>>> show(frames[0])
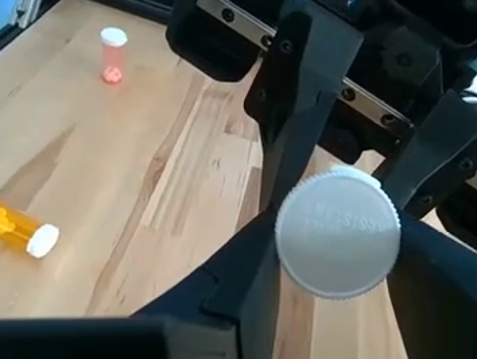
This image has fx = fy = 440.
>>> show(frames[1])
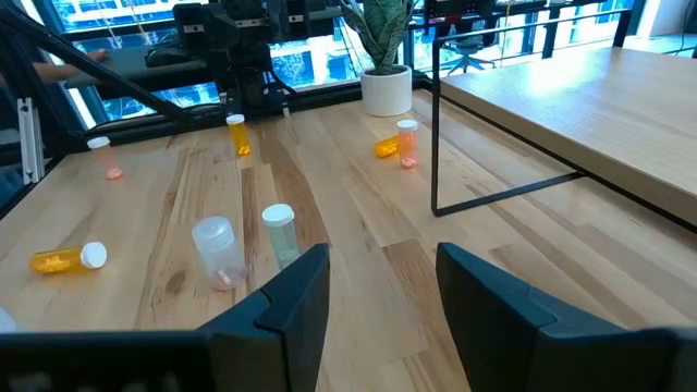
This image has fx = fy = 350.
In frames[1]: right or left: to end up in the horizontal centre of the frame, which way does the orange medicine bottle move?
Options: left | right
right
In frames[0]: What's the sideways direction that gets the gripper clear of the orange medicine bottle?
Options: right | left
right
